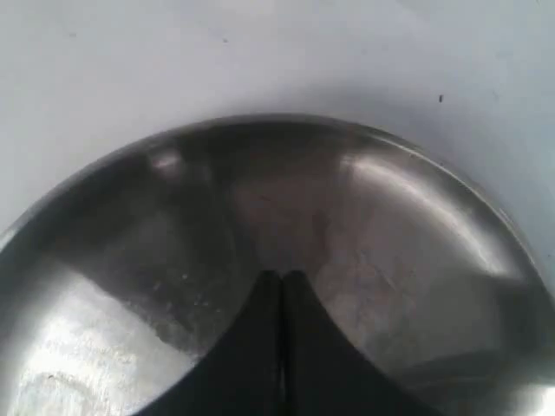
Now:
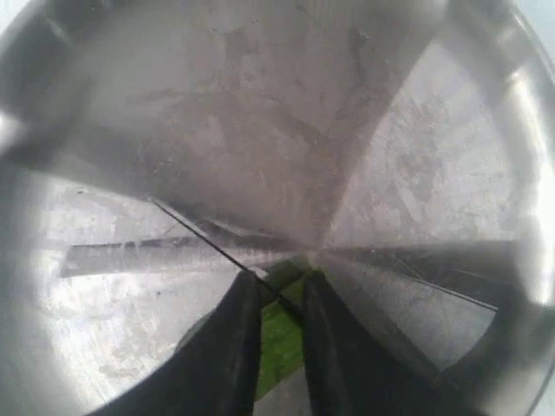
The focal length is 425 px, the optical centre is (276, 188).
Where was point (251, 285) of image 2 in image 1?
on the gripper
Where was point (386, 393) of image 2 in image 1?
on the gripper
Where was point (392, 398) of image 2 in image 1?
on the gripper
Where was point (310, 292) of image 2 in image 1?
on the gripper
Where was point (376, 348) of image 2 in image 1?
on the gripper
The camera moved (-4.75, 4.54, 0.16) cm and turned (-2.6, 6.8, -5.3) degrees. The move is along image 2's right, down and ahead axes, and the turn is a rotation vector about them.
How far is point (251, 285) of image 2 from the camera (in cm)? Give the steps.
Match in image 1: it moves with the camera, so can't triangulate
Depth by eye ≈ 10.5 cm
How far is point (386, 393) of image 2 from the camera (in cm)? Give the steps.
Match in image 1: it moves with the camera, so can't triangulate
Depth by eye ≈ 6.4 cm
